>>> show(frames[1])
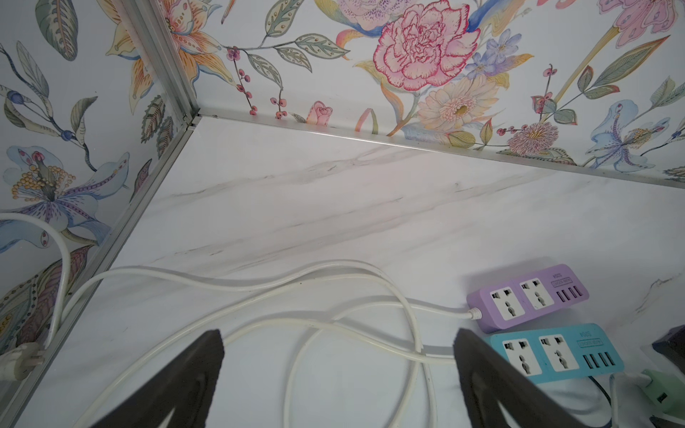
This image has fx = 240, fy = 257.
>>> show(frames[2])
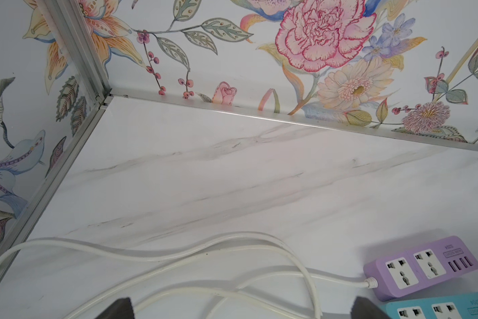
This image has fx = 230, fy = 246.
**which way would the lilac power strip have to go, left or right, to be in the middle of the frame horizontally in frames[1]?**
Left

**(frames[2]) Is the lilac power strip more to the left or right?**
Right

